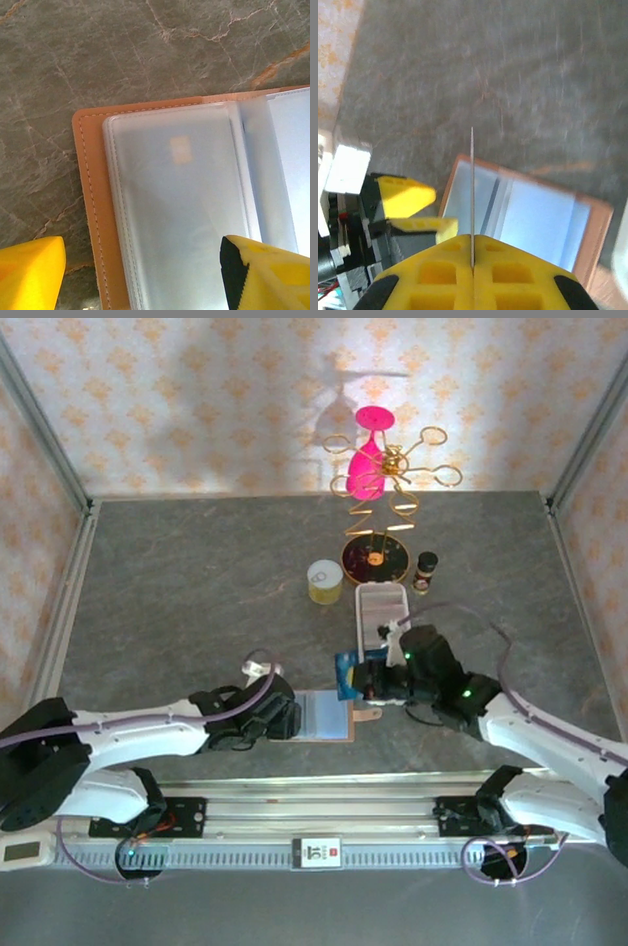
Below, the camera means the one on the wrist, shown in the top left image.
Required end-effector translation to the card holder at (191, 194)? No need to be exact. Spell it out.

Right: two centimetres / up: one centimetre / forward: two centimetres

